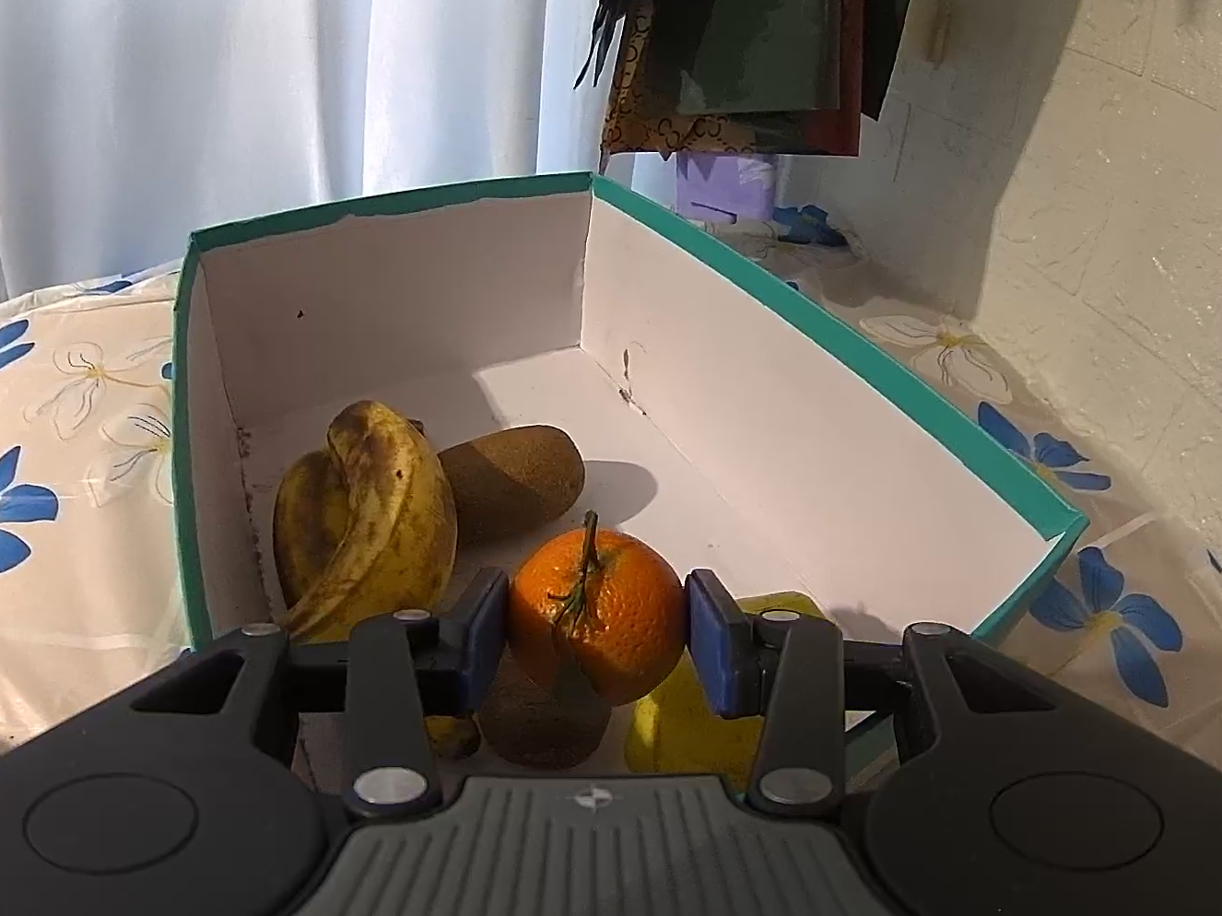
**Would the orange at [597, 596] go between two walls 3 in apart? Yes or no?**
yes

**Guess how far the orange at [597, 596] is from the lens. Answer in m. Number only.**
0.117

